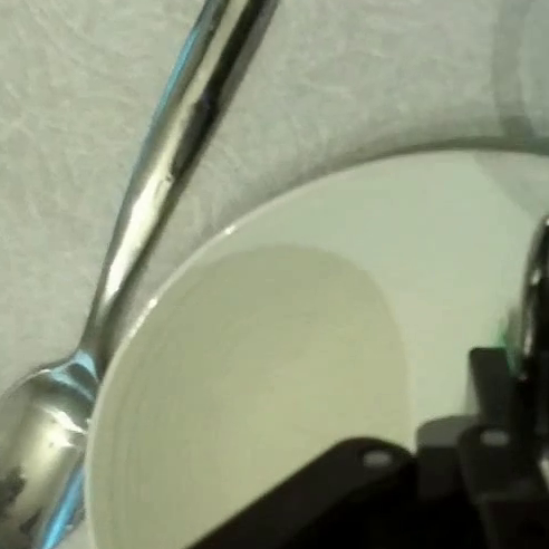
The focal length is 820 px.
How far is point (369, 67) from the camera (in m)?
0.220
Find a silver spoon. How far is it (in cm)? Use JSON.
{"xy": [21, 506], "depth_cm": 25.2}
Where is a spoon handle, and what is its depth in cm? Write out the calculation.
Position in the image: (230, 26)
Edge pixels: (152, 121), (204, 145)
Apparent span = sqrt((204 - 152)**2 + (145 - 121)**2) = 57 px
Physical span ~ 1.5 cm
Depth = focal length * physical span / apparent span = 820 * 1.5 / 57 = 21.6 cm
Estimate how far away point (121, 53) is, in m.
0.224
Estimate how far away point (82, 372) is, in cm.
25.0
